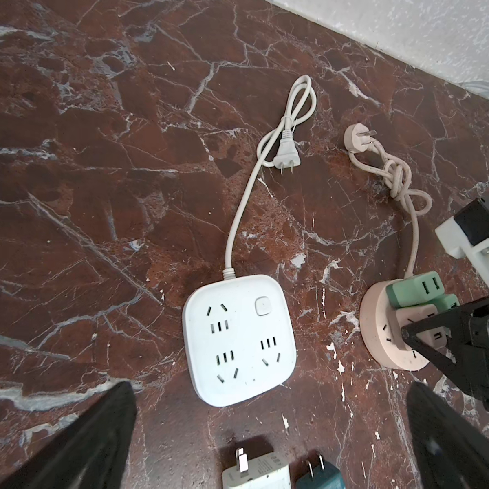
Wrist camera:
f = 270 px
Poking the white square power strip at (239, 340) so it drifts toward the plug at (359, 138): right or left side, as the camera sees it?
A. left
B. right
A.
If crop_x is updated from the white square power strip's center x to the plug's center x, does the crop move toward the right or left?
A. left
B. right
B.
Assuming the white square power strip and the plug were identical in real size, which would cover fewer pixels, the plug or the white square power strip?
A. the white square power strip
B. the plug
B.
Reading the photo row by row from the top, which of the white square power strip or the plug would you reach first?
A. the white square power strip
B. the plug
B.
